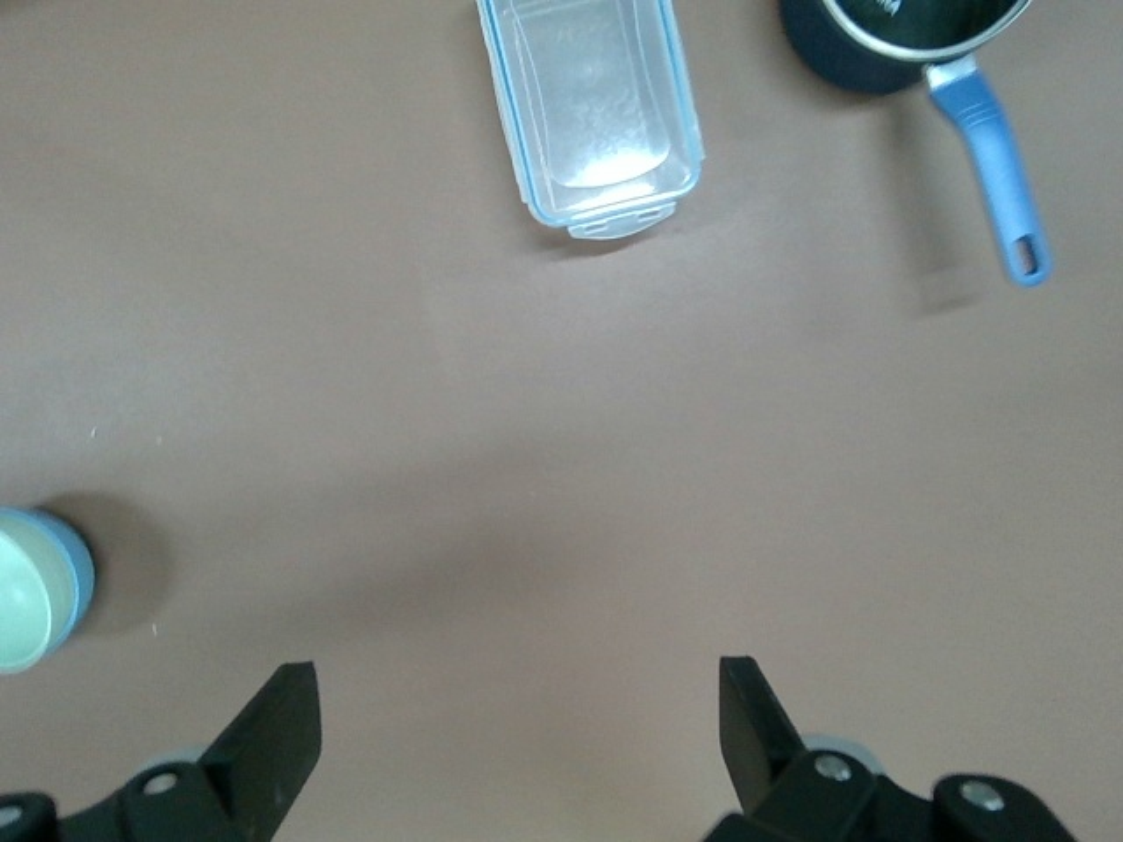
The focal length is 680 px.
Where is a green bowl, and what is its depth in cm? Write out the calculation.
Location: (21, 599)
Edges: (48, 514), (48, 653)
Size in pixels = 653 − 514 = 139 px
Actual size ≈ 11.6 cm
Depth = focal length × actual size / size in pixels = 680 × 11.6 / 139 = 56.7 cm
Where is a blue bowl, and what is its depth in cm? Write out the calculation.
Location: (79, 581)
Edges: (47, 513), (47, 655)
Size in pixels = 655 − 513 = 142 px
Actual size ≈ 11.9 cm
Depth = focal length × actual size / size in pixels = 680 × 11.9 / 142 = 57.0 cm
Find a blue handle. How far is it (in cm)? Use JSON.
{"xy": [997, 162], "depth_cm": 49.7}
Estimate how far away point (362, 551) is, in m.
0.61
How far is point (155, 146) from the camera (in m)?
0.57
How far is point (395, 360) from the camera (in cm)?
59.3
